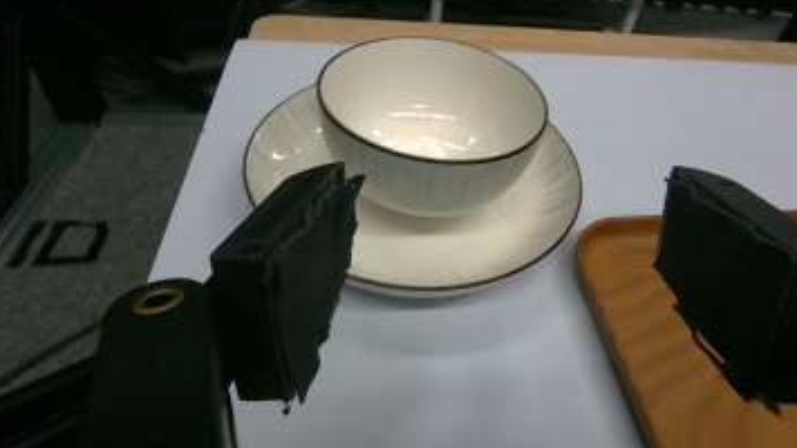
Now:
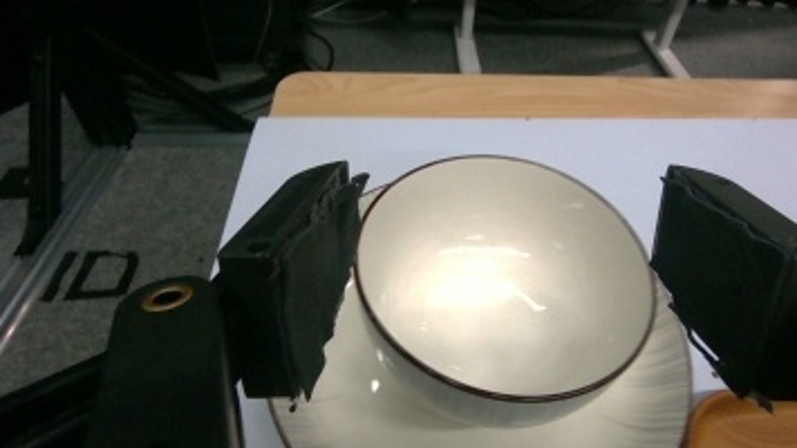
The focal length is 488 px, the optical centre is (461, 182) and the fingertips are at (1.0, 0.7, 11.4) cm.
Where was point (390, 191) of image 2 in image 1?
[347, 55]
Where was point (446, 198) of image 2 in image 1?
[395, 71]
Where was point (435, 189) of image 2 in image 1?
[387, 62]
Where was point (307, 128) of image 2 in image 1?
[279, 49]
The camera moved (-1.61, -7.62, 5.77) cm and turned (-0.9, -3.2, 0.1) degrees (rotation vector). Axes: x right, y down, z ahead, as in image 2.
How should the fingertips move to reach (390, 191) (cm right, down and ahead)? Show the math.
Match in image 1: (347, 55)
Lens distortion: small
With the camera's turn undone = (347, 55) rotated by (0.9, 3.2, -0.1) degrees = (375, 48)
Parallax in y = 48 - 191 = -143 px
Pixels from centre = 48 - 182 = -134 px
Depth = (focal length * move down - pixels from centre * move ahead) / parallax = (488 * (-7.62) - (-134) * 5.77) / (-143) = (-3718.56 - (-773.18)) / (-143) = -2945.38 / (-143) = 20.6 cm
Right of the camera = (x - centre x) * depth / focal length = (390 - 461) * 20.6 / 488 = -3.0 cm
Down from the camera = (y - centre y) * depth / focal length = (191 - 182) * 20.6 / 488 = 0.4 cm
Offset = (right, down, depth) - fingertips = (-3.0, 0.4, 20.6) - (1.0, 0.7, 11.4) = (-4.0, -0.3, 9.2) cm
Between the fingers? no
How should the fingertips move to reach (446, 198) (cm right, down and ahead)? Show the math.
Match in image 1: (395, 71)
Lens distortion: small
With the camera's turn undone = (395, 71) rotated by (0.9, 3.2, -0.1) degrees = (422, 64)
Parallax in y = 64 - 198 = -134 px
Pixels from centre = 64 - 182 = -118 px
Depth = (focal length * move down - pixels from centre * move ahead) / parallax = (488 * (-7.62) - (-118) * 5.77) / (-134) = (-3718.56 - (-680.86)) / (-134) = -3037.7 / (-134) = 22.7 cm
Right of the camera = (x - centre x) * depth / focal length = (446 - 461) * 22.7 / 488 = -0.7 cm
Down from the camera = (y - centre y) * depth / focal length = (198 - 182) * 22.7 / 488 = 0.7 cm
Offset = (right, down, depth) - fingertips = (-0.7, 0.7, 22.7) - (1.0, 0.7, 11.4) = (-1.7, 0.0, 11.3) cm
Between the fingers? no
